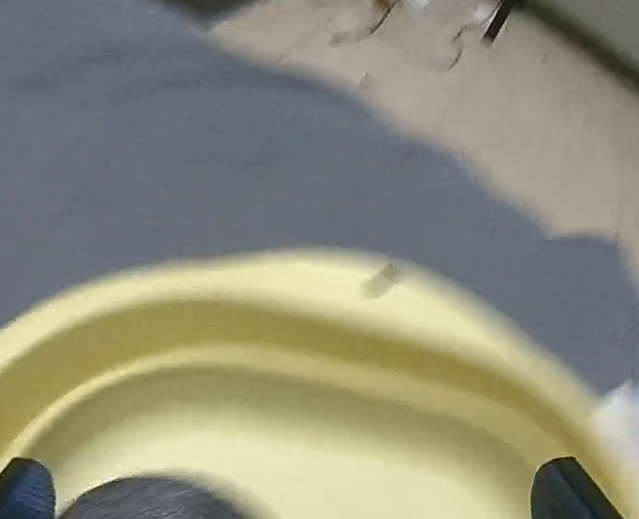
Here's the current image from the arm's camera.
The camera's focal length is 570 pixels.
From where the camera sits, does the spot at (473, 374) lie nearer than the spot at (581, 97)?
yes
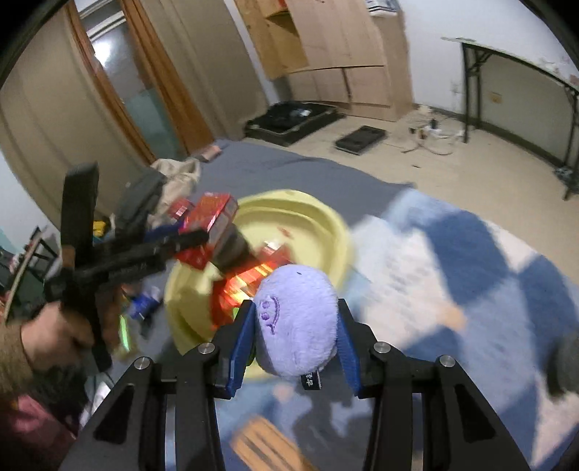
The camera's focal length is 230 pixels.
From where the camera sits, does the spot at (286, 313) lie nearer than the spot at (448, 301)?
yes
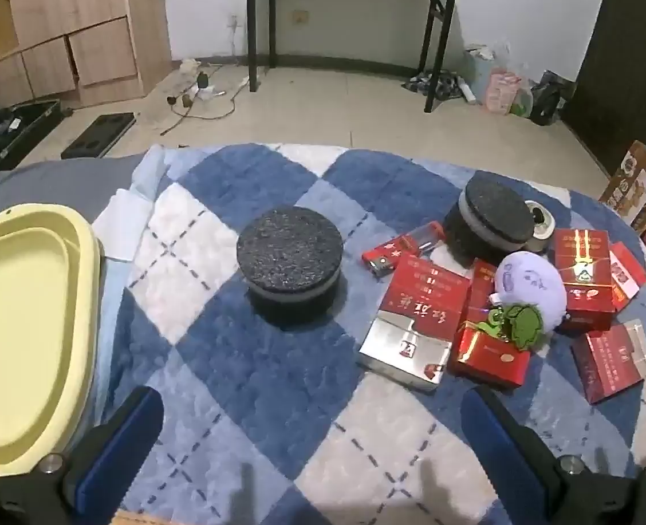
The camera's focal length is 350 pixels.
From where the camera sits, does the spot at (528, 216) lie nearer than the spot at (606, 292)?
no
